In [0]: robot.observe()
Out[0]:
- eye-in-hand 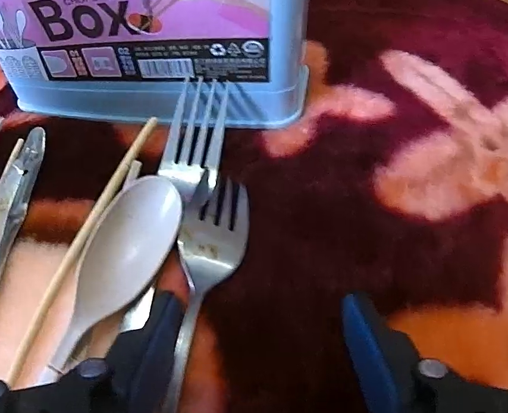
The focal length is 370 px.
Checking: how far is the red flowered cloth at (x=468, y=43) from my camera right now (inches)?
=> about 8.9in
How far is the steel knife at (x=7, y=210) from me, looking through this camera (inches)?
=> about 5.6in
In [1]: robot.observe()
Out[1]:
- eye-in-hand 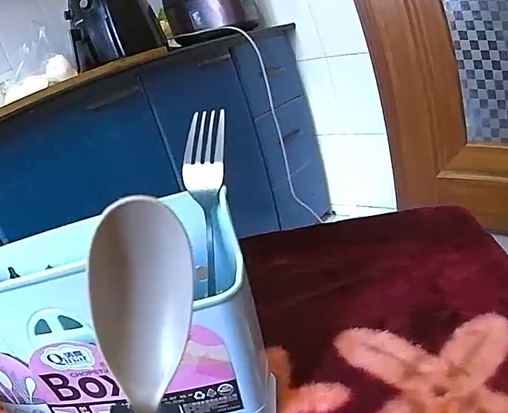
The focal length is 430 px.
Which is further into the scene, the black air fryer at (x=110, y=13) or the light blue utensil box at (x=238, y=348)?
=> the black air fryer
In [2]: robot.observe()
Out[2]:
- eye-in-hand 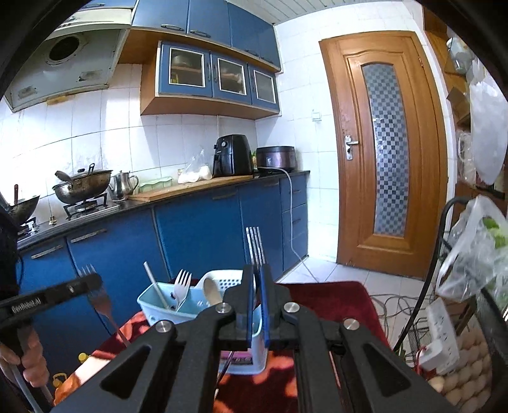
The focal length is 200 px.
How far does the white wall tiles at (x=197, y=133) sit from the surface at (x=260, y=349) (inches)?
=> about 56.4in
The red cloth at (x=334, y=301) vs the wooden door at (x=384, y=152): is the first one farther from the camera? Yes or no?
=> no
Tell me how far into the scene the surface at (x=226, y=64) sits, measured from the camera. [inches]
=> about 40.4in
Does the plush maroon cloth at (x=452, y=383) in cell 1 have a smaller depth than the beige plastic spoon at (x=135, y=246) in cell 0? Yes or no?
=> no
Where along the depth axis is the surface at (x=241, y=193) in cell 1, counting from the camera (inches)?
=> about 49.9in
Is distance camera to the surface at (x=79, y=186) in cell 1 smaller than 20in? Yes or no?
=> no
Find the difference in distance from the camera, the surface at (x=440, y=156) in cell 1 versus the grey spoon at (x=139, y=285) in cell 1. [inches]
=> about 50.3in
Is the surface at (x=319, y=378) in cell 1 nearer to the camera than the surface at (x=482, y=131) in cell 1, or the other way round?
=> the surface at (x=319, y=378) in cell 1
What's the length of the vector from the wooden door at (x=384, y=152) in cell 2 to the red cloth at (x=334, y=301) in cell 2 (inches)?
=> about 46.5in
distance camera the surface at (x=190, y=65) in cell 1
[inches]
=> about 43.0in
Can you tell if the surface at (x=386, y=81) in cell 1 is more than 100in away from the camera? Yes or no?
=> no
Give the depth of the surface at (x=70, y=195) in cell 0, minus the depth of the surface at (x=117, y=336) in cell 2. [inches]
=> -5.8in
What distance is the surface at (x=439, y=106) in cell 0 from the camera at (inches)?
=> about 7.3in
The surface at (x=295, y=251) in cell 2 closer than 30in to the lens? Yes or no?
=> no
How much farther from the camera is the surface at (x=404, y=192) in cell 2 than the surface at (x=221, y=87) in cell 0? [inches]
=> 35.0in
